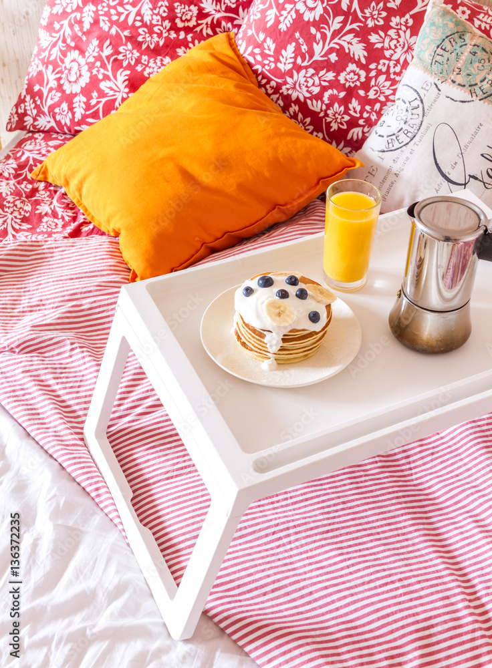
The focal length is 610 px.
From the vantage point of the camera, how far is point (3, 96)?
215 centimetres

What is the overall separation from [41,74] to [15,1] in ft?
1.51

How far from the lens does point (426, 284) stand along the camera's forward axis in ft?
2.68

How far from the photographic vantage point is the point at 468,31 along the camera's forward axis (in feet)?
4.13

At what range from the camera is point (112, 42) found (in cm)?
157

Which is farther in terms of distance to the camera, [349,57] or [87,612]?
[349,57]

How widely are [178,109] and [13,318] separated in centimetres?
58

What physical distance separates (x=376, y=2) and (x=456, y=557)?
1146mm

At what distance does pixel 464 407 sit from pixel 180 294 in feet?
1.52

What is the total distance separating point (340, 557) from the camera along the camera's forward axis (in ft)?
3.09

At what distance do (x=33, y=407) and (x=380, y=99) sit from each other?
99 cm

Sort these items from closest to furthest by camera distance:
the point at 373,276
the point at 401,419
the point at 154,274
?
1. the point at 401,419
2. the point at 373,276
3. the point at 154,274

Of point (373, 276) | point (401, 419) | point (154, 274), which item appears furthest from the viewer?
point (154, 274)

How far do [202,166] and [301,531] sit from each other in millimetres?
735

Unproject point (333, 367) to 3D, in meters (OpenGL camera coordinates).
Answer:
(0.12, -0.05, -0.84)

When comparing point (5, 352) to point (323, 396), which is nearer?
point (323, 396)

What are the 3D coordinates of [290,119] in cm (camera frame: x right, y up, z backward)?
(10, 50, -141)

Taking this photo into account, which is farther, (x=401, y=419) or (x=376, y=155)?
(x=376, y=155)

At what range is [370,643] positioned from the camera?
2.77ft

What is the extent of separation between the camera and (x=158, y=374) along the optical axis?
0.85 metres

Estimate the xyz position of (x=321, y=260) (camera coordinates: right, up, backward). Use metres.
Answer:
(0.13, 0.13, -1.05)

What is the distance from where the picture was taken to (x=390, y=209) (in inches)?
53.8

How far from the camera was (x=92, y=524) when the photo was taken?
3.10 ft
